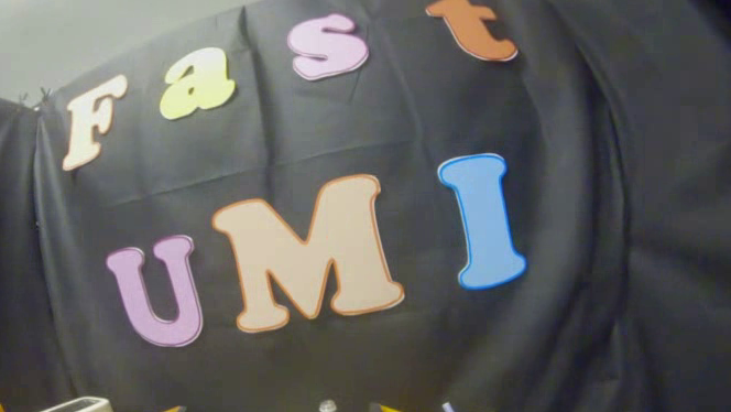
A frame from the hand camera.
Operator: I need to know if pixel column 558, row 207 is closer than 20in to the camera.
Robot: nope
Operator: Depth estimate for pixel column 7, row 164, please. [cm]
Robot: about 69.4cm
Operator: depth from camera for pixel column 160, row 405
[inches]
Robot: about 24.8in
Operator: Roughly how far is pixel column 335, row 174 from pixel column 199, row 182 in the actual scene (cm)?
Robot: about 31.6cm
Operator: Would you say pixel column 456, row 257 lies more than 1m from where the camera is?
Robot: nope
